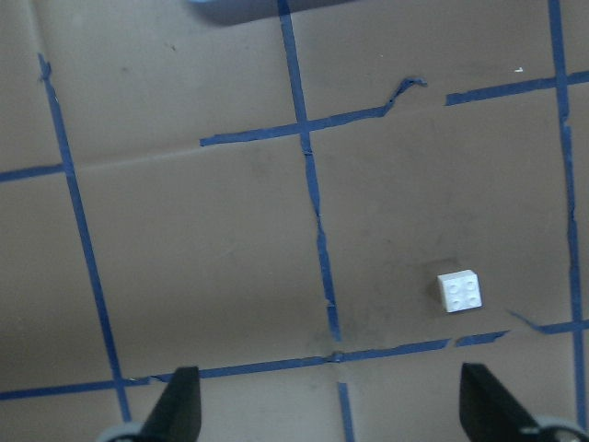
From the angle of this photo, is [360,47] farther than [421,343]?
No

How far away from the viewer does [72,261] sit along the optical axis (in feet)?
1.470

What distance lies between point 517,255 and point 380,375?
182mm

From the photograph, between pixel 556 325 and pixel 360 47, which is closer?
pixel 360 47

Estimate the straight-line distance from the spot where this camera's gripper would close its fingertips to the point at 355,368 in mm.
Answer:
304

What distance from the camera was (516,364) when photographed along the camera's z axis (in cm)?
43.2

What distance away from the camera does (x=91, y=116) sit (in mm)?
423

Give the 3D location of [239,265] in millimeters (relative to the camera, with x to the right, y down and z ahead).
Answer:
(-58, 45, 436)

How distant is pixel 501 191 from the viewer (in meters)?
0.407

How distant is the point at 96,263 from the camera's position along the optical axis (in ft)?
1.465

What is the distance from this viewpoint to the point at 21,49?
418 millimetres

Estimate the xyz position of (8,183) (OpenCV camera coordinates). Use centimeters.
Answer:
(-29.7, -3.9, 44.0)

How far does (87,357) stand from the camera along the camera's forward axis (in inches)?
18.26

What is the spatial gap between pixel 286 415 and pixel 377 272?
185mm

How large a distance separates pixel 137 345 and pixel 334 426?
0.745 feet

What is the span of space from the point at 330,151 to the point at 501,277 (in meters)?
0.208

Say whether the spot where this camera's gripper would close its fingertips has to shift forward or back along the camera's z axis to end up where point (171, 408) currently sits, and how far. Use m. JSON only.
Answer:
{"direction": "back", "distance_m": 0.042}

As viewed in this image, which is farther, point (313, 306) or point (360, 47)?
point (313, 306)

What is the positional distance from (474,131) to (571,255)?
0.504 ft

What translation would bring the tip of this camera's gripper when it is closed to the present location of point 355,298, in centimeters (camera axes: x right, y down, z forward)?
(4.8, 2.1, 27.3)

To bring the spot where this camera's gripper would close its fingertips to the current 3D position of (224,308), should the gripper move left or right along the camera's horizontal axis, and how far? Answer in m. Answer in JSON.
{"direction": "left", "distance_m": 0.087}

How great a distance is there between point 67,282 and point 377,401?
1.146 ft

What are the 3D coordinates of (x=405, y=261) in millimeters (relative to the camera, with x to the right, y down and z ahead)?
(108, 39, 423)

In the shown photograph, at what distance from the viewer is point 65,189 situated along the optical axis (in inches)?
17.17

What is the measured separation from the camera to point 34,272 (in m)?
0.453
